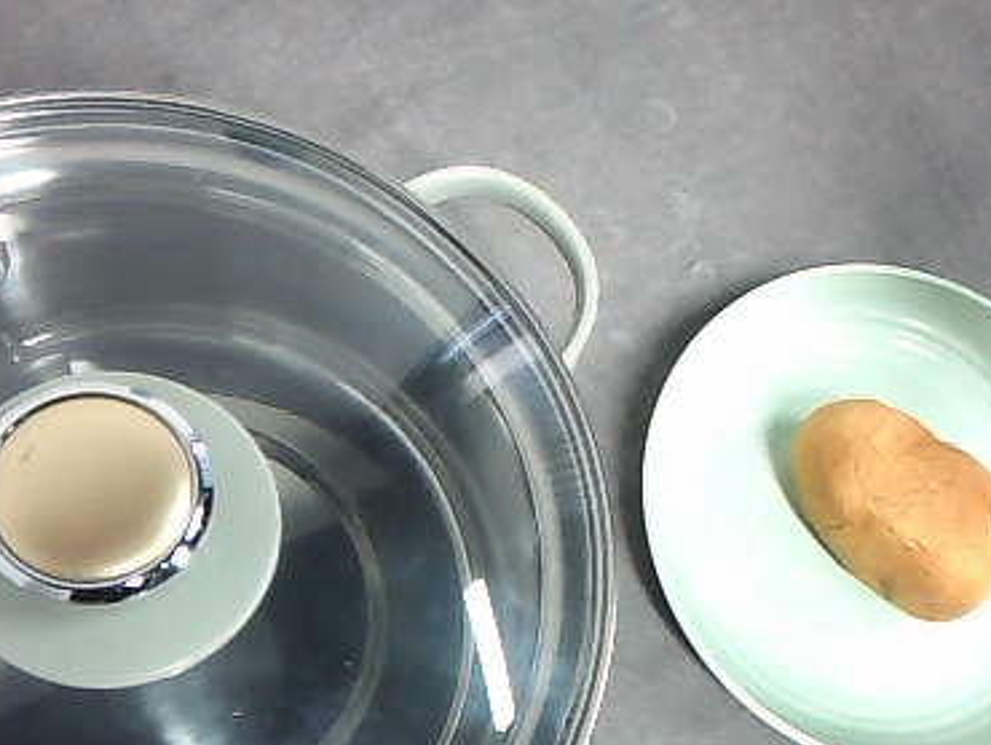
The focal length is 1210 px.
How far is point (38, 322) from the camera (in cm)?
35.4
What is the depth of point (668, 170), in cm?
51.9
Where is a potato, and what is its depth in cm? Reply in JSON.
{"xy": [898, 502], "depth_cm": 45.4}
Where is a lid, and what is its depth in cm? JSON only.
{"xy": [143, 550], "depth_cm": 24.2}
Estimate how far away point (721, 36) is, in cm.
54.2
